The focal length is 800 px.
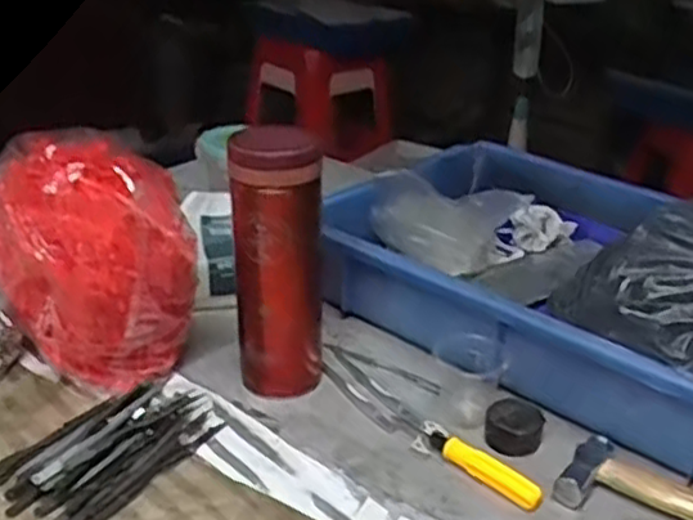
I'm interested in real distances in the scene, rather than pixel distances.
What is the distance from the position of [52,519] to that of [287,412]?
0.166m

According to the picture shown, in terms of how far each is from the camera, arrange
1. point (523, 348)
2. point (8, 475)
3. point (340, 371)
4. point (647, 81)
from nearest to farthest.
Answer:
point (8, 475), point (523, 348), point (340, 371), point (647, 81)

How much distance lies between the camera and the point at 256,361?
0.581 m

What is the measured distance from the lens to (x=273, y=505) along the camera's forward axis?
1.587 feet

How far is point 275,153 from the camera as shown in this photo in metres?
0.499

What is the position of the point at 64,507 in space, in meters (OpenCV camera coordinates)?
(-0.163, 0.144, 0.473)

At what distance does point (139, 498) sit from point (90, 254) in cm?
15.1

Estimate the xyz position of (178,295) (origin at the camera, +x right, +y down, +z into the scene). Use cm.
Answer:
(-11.5, 2.4, 55.3)

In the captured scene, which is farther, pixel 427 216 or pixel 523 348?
pixel 427 216

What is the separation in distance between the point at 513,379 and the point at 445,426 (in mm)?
64

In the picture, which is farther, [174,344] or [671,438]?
[174,344]

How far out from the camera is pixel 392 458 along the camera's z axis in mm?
527

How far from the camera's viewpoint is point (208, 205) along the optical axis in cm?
68.8

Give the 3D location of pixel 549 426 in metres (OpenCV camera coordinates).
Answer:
(0.142, 0.116, 0.552)

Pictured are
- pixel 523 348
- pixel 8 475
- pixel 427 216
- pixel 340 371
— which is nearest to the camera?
pixel 8 475

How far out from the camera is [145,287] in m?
0.529

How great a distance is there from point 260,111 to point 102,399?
79.89 inches

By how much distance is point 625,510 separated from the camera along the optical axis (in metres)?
0.480

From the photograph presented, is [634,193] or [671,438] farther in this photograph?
[634,193]

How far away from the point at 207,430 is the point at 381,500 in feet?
0.421

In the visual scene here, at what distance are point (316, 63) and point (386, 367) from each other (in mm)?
1810

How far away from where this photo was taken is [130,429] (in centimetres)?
52.1

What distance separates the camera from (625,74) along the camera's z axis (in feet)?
6.814
